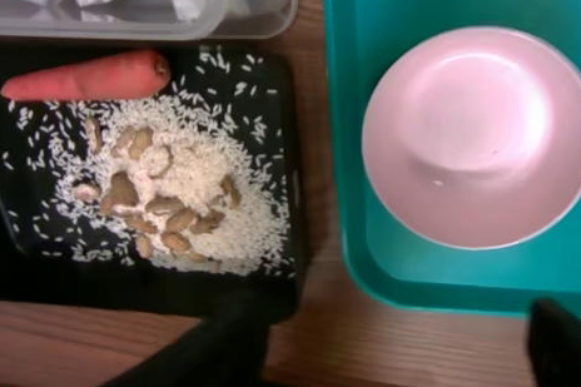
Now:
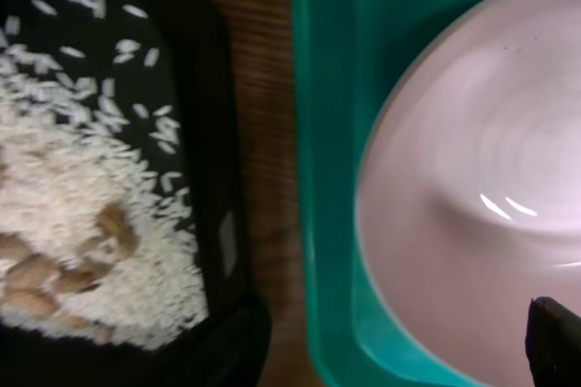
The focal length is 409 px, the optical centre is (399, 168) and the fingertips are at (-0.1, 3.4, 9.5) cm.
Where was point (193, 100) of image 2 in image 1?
[273, 111]
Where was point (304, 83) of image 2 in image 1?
[334, 96]
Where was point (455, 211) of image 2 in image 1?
[417, 160]
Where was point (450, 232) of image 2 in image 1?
[420, 174]
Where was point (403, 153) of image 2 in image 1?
[387, 128]
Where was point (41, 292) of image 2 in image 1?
[182, 236]
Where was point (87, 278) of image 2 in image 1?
[213, 221]
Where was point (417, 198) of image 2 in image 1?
[398, 155]
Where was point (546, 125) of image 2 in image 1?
[459, 109]
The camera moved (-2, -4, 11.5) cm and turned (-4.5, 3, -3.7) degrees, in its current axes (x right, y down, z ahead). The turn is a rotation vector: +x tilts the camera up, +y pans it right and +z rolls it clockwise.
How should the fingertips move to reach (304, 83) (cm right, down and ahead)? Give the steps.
In image 1: (334, 96)
Lens distortion: small, but the point shifts too little to triangulate reliably
Estimated depth ≈ 12.2 cm
Right of the camera = (x - centre x) × depth / focal length = (304 - 399) × 12.2 / 409 = -2.8 cm
Down from the camera = (y - centre y) × depth / focal length = (83 - 168) × 12.2 / 409 = -2.5 cm
From the fingertips = (right, down, depth) - fingertips = (-2.8, -2.5, 12.2) - (-0.1, 3.4, 9.5) = (-2.7, -5.9, 2.7) cm
If I closed now, would that point be between the fingertips? no
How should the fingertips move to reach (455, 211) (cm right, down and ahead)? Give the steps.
In image 1: (417, 160)
Lens distortion: small
Corrected for the turn = (417, 160) rotated by (4.5, -3, 3.7) degrees = (397, 128)
Shift in y = 128 - 211 = -83 px
Pixels from centre = 128 - 168 = -40 px
Depth = (focal length × move down - pixels from centre × move ahead) / shift = (409 × (-4) - (-40) × 11.5) / (-83) = (-1636 - (-460)) / (-83) = -1176 / (-83) = 14.2 cm
Right of the camera = (x - centre x) × depth / focal length = (455 - 399) × 14.2 / 409 = 1.9 cm
Down from the camera = (y - centre y) × depth / focal length = (211 - 168) × 14.2 / 409 = 1.5 cm
From the fingertips = (right, down, depth) - fingertips = (1.9, 1.5, 14.2) - (-0.1, 3.4, 9.5) = (2.0, -1.9, 4.7) cm
If I closed now, would that point be between the fingertips? no
